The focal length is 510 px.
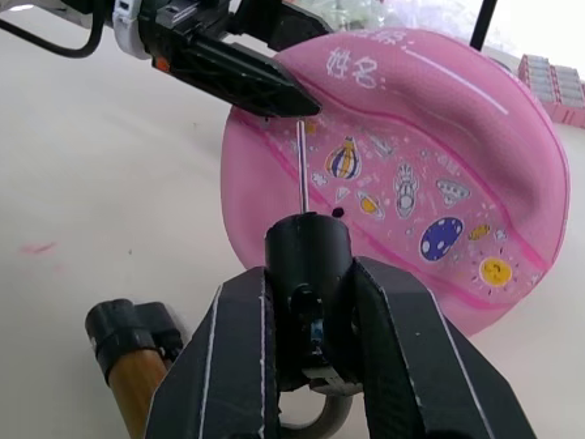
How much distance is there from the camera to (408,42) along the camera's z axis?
240 mm

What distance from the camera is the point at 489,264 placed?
0.705 ft

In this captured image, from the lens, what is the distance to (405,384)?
0.212ft

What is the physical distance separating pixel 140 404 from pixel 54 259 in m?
0.147

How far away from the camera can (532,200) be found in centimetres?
20.8

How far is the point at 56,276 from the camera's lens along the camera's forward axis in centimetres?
31.4

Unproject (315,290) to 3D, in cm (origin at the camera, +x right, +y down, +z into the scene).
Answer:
(0.4, 1.3, 9.0)

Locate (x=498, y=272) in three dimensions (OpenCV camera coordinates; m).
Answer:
(0.085, 0.022, 0.214)

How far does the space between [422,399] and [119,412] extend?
0.723 feet

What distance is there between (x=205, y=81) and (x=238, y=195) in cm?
6.1

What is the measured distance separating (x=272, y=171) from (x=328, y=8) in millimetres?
466

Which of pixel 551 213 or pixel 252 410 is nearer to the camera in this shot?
pixel 252 410

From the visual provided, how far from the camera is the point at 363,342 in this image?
8.6 centimetres

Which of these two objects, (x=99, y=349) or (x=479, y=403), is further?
(x=99, y=349)

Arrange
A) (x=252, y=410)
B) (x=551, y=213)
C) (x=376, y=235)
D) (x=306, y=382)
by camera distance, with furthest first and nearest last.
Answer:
(x=376, y=235)
(x=551, y=213)
(x=306, y=382)
(x=252, y=410)

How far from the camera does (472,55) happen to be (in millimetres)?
229

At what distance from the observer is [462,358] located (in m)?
0.067
